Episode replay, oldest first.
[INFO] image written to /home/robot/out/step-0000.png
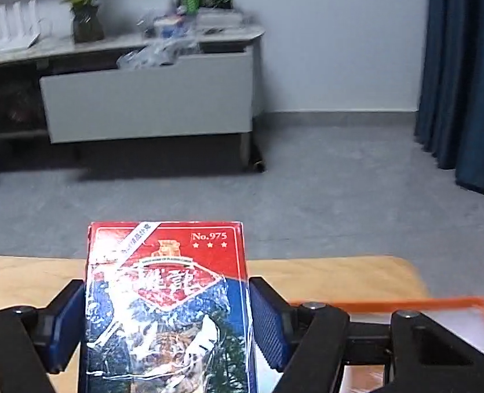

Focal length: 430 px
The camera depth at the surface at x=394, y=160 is 1.51 m.
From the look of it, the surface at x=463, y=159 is 1.31 m from the camera.
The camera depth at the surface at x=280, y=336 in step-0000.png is 0.10 m.
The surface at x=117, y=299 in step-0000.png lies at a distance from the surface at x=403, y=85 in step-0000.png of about 1.74 m.
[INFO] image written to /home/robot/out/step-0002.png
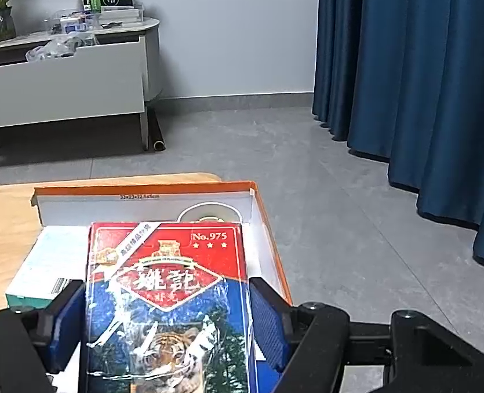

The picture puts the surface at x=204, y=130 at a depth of 1.67 m.
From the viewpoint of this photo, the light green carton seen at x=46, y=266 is 0.32 m away.
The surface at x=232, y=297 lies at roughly 0.13 m from the camera.
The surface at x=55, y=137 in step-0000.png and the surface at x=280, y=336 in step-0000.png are 1.22 m apart.
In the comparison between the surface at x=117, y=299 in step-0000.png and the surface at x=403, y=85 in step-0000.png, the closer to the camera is the surface at x=117, y=299 in step-0000.png.
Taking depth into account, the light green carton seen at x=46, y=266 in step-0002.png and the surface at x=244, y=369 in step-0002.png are 0.25 m apart.
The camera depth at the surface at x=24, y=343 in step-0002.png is 0.08 m.
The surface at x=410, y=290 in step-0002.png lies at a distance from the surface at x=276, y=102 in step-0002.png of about 1.17 m.
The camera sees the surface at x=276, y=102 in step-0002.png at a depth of 1.88 m.
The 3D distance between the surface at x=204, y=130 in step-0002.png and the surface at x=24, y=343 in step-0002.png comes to 1.63 m.
